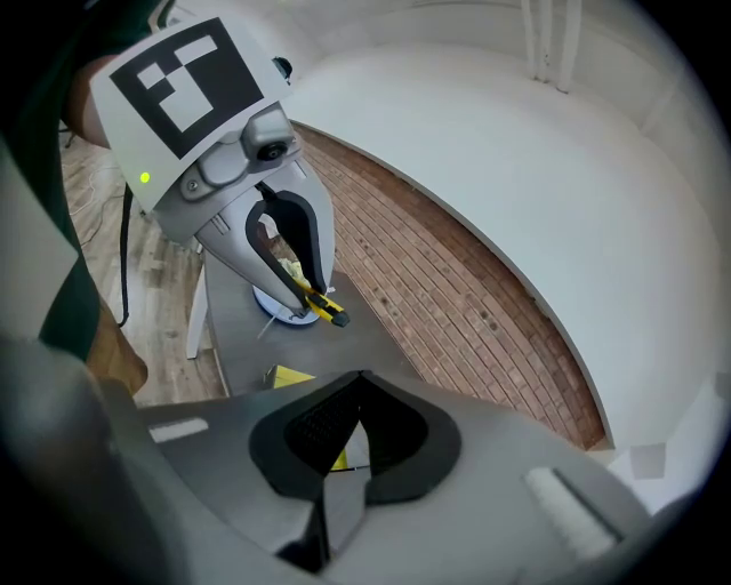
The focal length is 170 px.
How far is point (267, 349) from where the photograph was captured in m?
0.37

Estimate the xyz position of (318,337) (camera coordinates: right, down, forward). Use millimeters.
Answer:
(-145, 158, 529)

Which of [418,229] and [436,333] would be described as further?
[418,229]

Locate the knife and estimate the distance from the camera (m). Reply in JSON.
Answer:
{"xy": [323, 307], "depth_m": 0.140}

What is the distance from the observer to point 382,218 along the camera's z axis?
104.3 centimetres

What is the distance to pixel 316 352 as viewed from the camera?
1.584 ft

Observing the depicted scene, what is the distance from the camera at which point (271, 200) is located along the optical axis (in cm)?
11.3

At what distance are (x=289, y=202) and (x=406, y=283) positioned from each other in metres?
0.87

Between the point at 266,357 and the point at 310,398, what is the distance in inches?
14.78

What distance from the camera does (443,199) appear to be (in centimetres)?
74.7

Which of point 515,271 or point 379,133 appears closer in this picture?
point 515,271

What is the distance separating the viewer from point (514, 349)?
0.64 meters

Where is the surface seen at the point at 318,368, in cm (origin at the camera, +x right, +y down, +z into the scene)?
(-12.5, 22.2, 44.3)

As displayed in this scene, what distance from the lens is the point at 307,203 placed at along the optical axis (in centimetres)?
12.3

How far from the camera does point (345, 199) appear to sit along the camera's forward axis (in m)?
1.20

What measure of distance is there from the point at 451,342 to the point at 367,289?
0.56m

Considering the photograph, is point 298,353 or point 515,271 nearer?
point 298,353

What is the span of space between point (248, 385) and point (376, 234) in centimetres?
98.7
